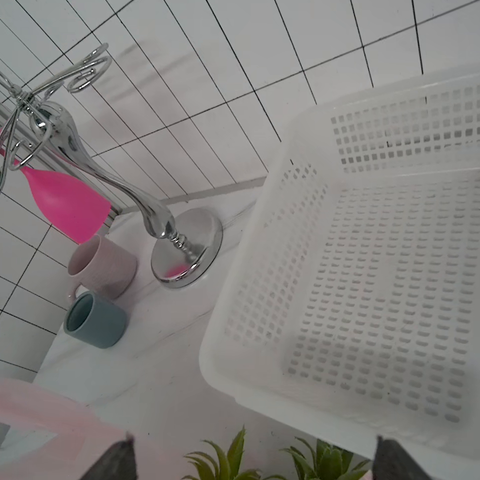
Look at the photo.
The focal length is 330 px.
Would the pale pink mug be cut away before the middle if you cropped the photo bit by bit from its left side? yes
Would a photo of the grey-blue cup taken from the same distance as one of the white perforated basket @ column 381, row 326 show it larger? no
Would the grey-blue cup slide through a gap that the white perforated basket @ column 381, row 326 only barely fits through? yes
